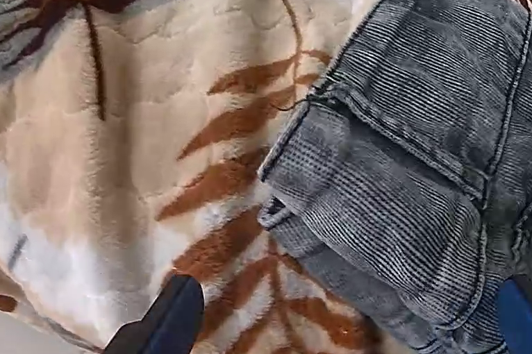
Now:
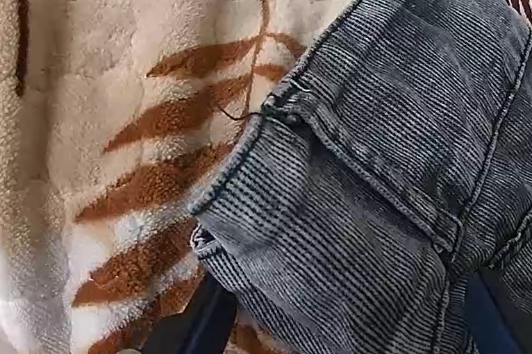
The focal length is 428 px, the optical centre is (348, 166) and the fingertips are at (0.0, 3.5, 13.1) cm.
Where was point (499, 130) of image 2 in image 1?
[513, 100]
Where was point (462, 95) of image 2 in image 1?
[473, 74]
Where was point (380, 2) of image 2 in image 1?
[390, 9]
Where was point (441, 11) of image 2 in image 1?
[444, 9]
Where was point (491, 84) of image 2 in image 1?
[498, 62]
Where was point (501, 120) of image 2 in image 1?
[514, 91]
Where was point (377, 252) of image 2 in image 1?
[417, 198]
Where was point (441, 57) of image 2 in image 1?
[450, 45]
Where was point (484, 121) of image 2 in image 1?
[497, 93]
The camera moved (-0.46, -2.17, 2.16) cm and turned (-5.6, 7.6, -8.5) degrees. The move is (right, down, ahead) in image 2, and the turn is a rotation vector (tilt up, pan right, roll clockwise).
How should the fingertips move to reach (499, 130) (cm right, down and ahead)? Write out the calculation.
Match in image 1: (513, 100)
Lens distortion: significant, but it mostly cancels in the depth
Corrected for the turn = (513, 100) rotated by (5.6, -7.6, 8.5) degrees = (464, 81)
Parallax in y = 81 - 130 = -49 px
Pixels from centre = 81 - 166 = -85 px
Depth = (focal length × move down - pixels from centre × move ahead) / parallax = (428 × (-2.17) - (-85) × 2.16) / (-49) = (-928.76 - (-183.6)) / (-49) = -745.16 / (-49) = 15.2 cm
Right of the camera ≈ 5.6 cm
Down from the camera ≈ -1.3 cm
From the fingertips = (right, down, depth) - fingertips = (5.6, -1.3, 15.2) - (0.0, 3.5, 13.1) = (5.6, -4.8, 2.1) cm
If I closed now, would that point be between the fingertips? no
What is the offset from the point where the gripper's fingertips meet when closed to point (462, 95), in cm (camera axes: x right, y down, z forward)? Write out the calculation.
Match in image 1: (473, 74)
Lens distortion: small
Corrected for the turn = (473, 74) rotated by (5.6, -7.6, 8.5) degrees = (431, 48)
Parallax in y = 48 - 95 = -47 px
Pixels from centre = 48 - 166 = -118 px
Depth = (focal length × move down - pixels from centre × move ahead) / parallax = (428 × (-2.17) - (-118) × 2.16) / (-47) = (-928.76 - (-254.88)) / (-47) = -673.88 / (-47) = 14.3 cm
Right of the camera ≈ 4.0 cm
Down from the camera ≈ -2.4 cm
From the fingertips = (right, down, depth) - fingertips = (4.0, -2.4, 14.3) - (0.0, 3.5, 13.1) = (4.0, -5.9, 1.2) cm
If I closed now, would that point be between the fingertips? no
